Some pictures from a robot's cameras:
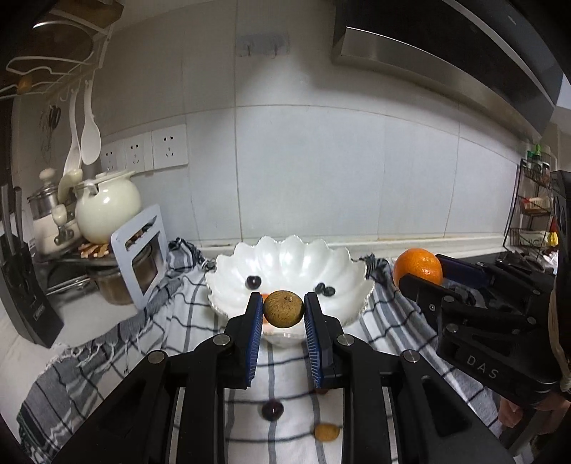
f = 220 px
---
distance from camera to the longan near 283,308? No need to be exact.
4 in
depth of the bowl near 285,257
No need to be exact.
19 in
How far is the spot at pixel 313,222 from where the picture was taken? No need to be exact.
20 in
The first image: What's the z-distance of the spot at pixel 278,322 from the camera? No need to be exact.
4 in
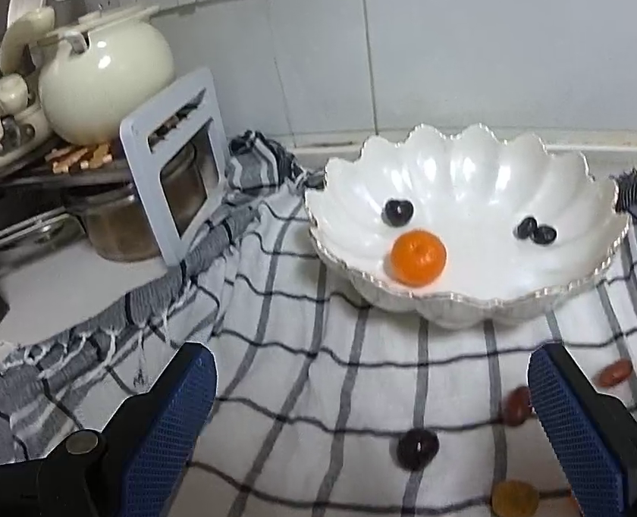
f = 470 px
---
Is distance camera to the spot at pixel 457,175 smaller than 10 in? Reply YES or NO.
NO
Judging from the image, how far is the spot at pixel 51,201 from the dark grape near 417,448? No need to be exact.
21 in
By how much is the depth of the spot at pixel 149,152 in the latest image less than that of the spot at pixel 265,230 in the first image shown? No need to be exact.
5 in
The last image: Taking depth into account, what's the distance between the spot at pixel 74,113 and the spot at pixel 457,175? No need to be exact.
16 in
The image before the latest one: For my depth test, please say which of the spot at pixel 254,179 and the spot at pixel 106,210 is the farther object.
the spot at pixel 254,179
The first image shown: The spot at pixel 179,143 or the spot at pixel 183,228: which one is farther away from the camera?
the spot at pixel 183,228
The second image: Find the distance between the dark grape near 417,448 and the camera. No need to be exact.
10 in
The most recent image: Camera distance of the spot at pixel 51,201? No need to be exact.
21 in
